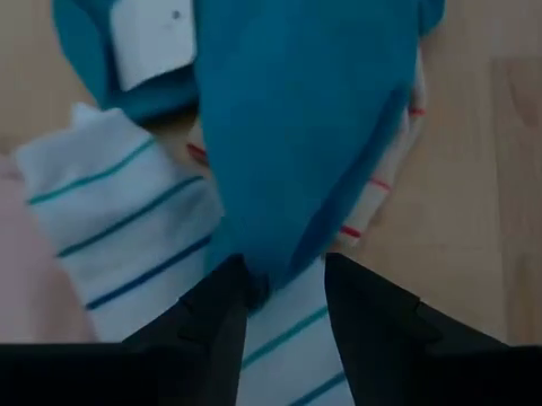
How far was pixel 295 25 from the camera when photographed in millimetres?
110

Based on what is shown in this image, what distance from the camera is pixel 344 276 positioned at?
89 mm

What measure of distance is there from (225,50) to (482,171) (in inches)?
4.05

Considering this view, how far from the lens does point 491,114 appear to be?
0.142 meters

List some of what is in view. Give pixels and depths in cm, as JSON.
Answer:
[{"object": "teal garment", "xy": [305, 124], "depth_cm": 10.8}]

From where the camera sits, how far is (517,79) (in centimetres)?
14.3

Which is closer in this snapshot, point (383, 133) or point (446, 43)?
point (383, 133)

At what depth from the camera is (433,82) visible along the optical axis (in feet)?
0.478

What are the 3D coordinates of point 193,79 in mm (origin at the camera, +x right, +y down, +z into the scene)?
(-29, -46, 134)

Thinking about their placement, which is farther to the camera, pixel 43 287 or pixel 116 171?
pixel 43 287

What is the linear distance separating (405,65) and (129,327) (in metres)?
0.117

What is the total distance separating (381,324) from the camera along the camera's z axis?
0.071m

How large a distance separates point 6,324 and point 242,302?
4.92 inches

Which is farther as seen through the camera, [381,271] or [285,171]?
[381,271]

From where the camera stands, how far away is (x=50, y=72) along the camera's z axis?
0.162 meters

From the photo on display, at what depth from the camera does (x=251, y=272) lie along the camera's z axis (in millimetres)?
106

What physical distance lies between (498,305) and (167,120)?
145 mm

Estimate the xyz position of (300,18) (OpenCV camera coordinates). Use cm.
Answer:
(0.9, -5.5, 11.0)
